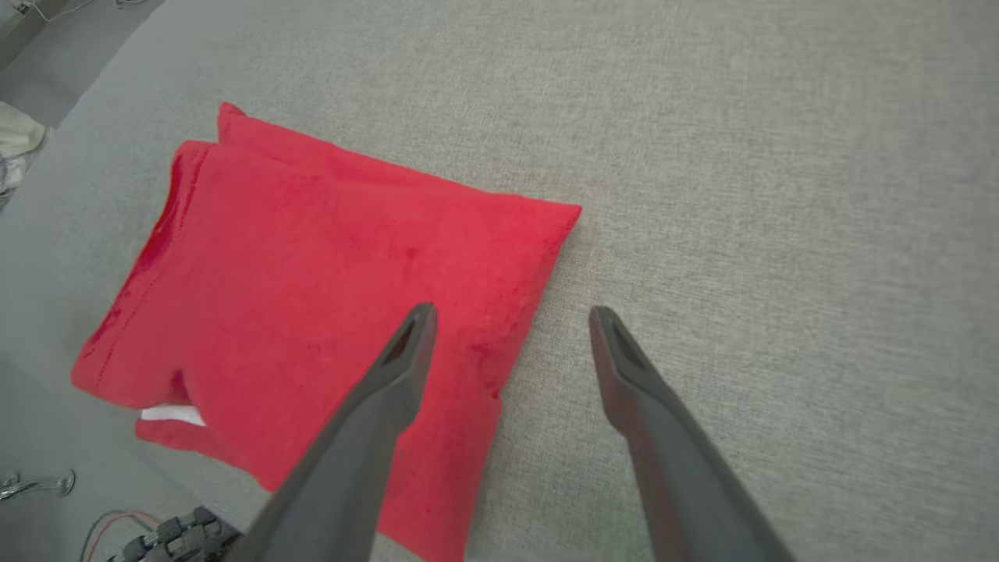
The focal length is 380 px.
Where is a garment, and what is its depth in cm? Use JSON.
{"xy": [312, 282], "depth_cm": 16.9}
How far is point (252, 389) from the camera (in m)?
0.159
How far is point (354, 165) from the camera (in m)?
0.206
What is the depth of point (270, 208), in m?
0.190
